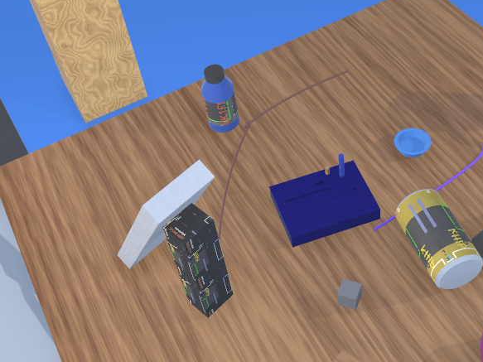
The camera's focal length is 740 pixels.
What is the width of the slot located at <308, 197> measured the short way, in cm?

1.2

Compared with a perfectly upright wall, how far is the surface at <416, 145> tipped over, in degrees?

90

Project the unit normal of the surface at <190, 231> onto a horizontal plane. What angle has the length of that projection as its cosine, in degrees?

89

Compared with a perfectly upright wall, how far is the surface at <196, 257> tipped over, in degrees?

0

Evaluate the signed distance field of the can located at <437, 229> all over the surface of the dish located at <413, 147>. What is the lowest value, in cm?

10.0

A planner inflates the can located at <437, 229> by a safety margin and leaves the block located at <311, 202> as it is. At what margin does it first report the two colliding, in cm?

2.5

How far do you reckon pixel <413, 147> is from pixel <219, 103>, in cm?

30.1

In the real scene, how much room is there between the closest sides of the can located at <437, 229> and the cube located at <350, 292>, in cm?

8.4

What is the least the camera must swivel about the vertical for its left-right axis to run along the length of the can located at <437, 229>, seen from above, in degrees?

72

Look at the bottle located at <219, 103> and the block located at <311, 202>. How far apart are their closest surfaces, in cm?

15.4

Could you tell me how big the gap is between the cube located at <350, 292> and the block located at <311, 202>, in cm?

8.7

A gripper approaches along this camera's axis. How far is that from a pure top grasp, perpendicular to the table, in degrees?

41

